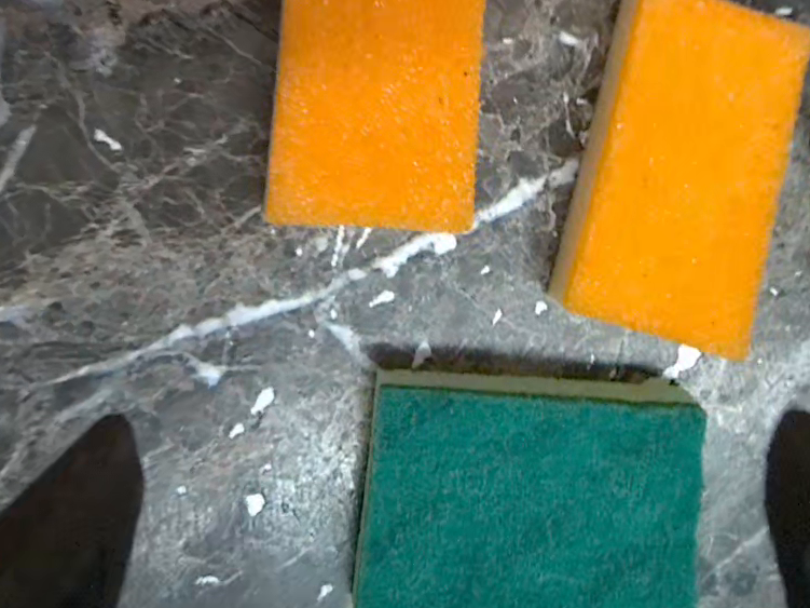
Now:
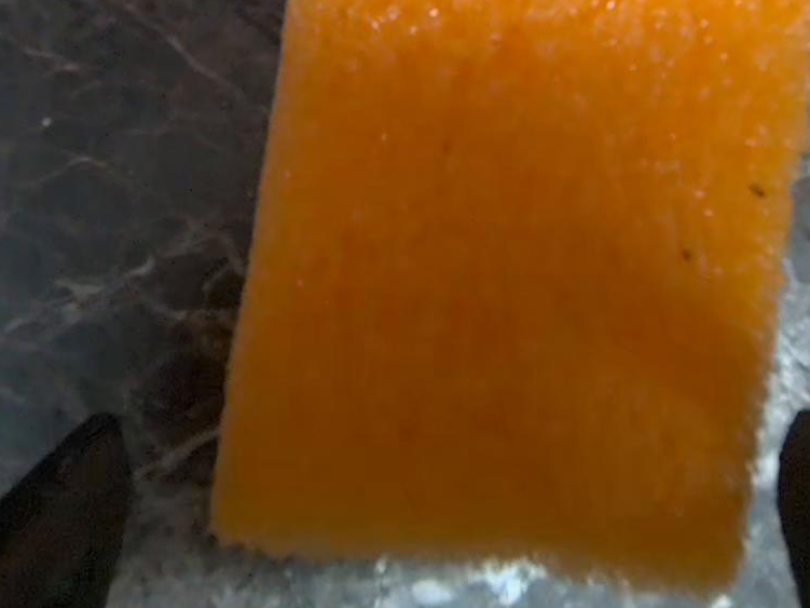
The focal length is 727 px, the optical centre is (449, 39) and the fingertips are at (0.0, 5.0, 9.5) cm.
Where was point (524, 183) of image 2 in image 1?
[377, 80]
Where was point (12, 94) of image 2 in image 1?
[162, 70]
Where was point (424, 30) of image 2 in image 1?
[333, 25]
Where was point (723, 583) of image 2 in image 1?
[465, 228]
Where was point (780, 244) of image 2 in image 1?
[476, 94]
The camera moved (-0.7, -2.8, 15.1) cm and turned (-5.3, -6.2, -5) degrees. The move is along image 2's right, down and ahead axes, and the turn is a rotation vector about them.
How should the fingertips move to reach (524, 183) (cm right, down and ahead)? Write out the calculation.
In image 1: (377, 80)
Lens distortion: small
With the camera's turn undone = (377, 80) rotated by (5.3, 6.2, 5) degrees = (456, 10)
Shift in y = 10 - 183 = -173 px
Pixels from centre = 10 - 39 = -29 px
Depth = (focal length · move down - pixels from centre · move ahead) / shift = (727 · (-2.8) - (-29) · 15.1) / (-173) = (-2035.6 - (-437.9)) / (-173) = -1597.7 / (-173) = 9.2 cm
Right of the camera = (x - centre x) · depth / focal length = (524 - 449) · 9.2 / 727 = 0.9 cm
Down from the camera = (y - centre y) · depth / focal length = (183 - 39) · 9.2 / 727 = 1.8 cm
Offset = (right, down, depth) - fingertips = (0.9, 1.8, 9.2) - (0.0, 5.0, 9.5) = (0.9, -3.2, -0.3) cm
Between the fingers? no
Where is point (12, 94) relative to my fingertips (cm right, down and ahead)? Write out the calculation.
In image 1: (162, 70)
Lens distortion: small
With the camera's turn undone = (162, 70) rotated by (5.3, 6.2, 5) degrees = (250, -18)
Shift in x = 250 - 12 = 238 px
Pixels from centre = 250 - 449 = -199 px
Depth = (focal length · move right - pixels from centre · move ahead) / shift = (727 · (-0.7) - (-199) · 15.1) / 238 = (-508.9 - (-3004.9)) / 238 = 2496 / 238 = 10.5 cm
Right of the camera = (x - centre x) · depth / focal length = (12 - 449) · 10.5 / 727 = -6.3 cm
Down from the camera = (y - centre y) · depth / focal length = (94 - 39) · 10.5 / 727 = 0.8 cm
Offset = (right, down, depth) - fingertips = (-6.3, 0.8, 10.5) - (0.0, 5.0, 9.5) = (-6.3, -4.2, 1.0) cm
Between the fingers? no
